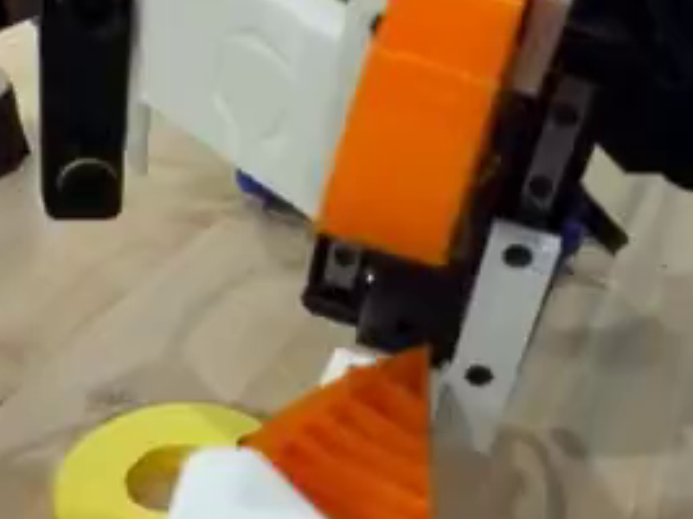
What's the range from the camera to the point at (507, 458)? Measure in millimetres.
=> 404
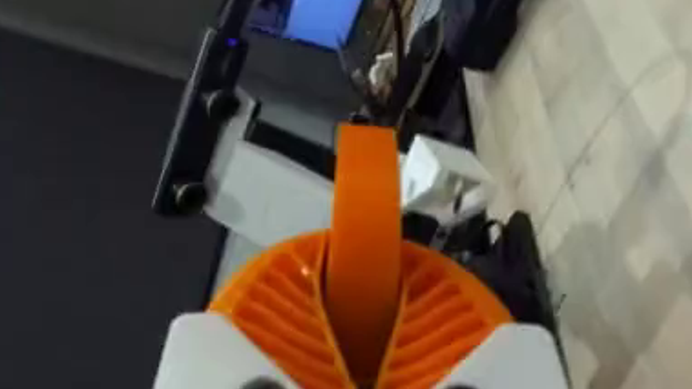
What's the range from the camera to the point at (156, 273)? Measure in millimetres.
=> 2416
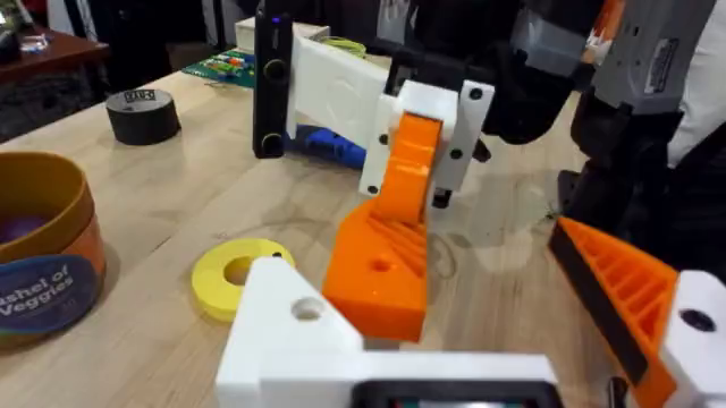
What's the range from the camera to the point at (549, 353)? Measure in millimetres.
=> 341
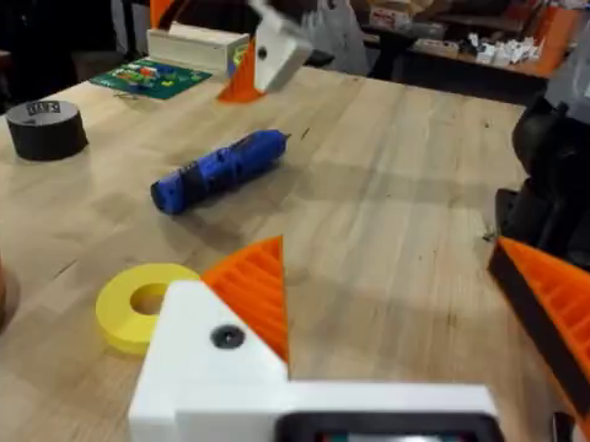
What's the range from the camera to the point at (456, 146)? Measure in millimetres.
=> 696
